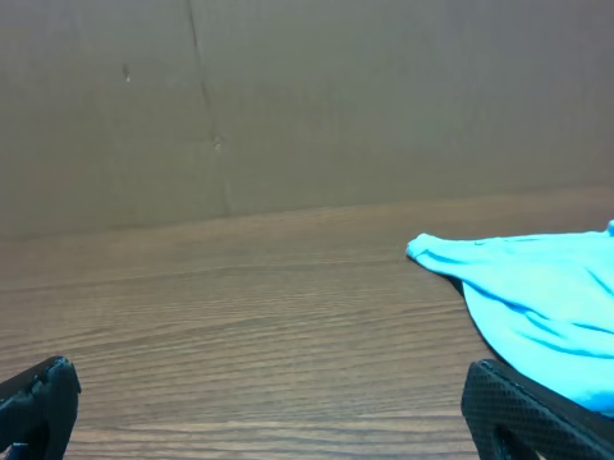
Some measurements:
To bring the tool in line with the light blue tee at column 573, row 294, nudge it right.
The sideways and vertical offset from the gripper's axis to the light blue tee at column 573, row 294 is 10.4 inches to the right and 5.2 inches down.
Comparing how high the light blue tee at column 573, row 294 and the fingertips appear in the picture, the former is higher.
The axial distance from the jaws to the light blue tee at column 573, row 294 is 9.3 inches.
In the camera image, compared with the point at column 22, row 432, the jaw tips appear higher.
